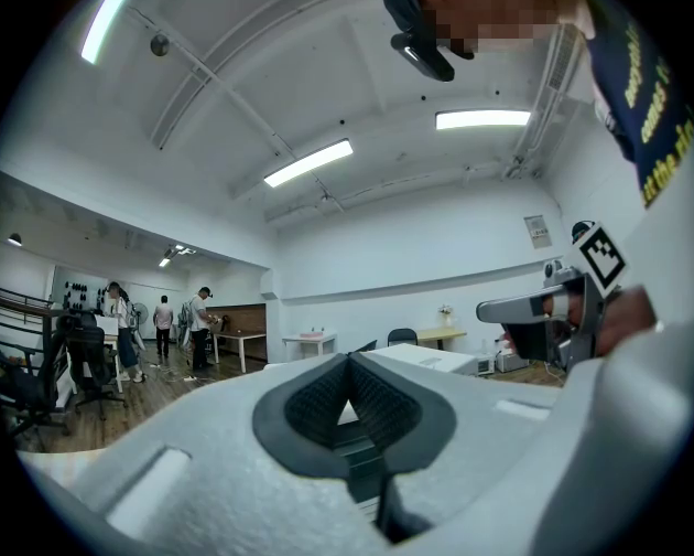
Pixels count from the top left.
Determine whether the surface at (x=473, y=333) is located at a distance greater than 1 meter from the camera. Answer: Yes.
Give the depth of the surface at (x=196, y=275) relative to the camera. (in meters) Answer: 4.69 meters.
Checking: how far is the surface at (x=251, y=319) from my camera right now, in meters? Answer: 3.68 meters.
